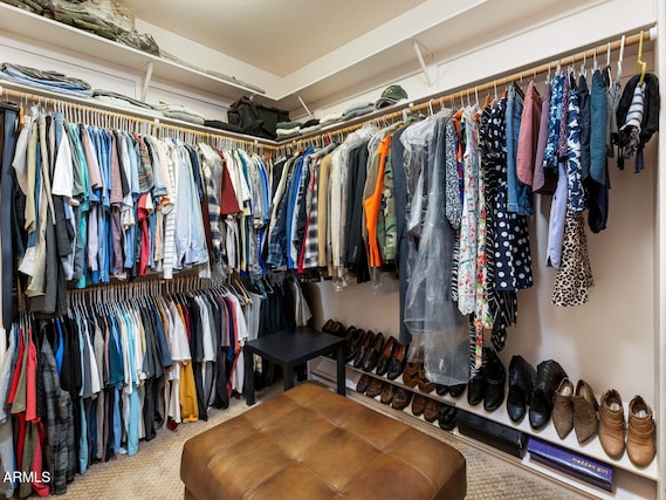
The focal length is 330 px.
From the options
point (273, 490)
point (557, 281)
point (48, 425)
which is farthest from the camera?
point (48, 425)

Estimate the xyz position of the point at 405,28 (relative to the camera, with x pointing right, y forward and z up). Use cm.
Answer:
(48, 215, 146)

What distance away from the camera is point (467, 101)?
1717 mm

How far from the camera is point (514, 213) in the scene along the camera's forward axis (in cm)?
132

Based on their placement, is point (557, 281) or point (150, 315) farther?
point (150, 315)

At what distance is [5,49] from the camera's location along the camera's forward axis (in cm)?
169

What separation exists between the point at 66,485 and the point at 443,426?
1.83 meters

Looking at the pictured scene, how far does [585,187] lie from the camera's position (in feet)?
3.78

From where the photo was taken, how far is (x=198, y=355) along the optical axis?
2009 millimetres

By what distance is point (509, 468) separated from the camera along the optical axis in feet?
5.06

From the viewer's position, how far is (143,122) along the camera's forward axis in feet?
6.27

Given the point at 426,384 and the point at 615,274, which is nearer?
the point at 615,274

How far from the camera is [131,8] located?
2.03 meters

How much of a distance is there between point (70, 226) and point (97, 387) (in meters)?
0.78

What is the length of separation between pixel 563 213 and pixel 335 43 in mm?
2086

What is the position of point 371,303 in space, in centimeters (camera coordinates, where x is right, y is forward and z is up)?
(28, 236, -39)

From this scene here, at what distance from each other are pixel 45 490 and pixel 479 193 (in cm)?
229

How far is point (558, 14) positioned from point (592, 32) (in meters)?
0.19

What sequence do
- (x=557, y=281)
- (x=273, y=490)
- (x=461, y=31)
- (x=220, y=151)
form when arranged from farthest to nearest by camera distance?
1. (x=220, y=151)
2. (x=461, y=31)
3. (x=557, y=281)
4. (x=273, y=490)

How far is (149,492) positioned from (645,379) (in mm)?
2242

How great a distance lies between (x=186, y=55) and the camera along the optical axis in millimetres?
2383

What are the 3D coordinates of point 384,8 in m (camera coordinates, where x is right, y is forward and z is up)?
(0.33, 2.07, 1.53)

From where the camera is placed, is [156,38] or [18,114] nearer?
[18,114]
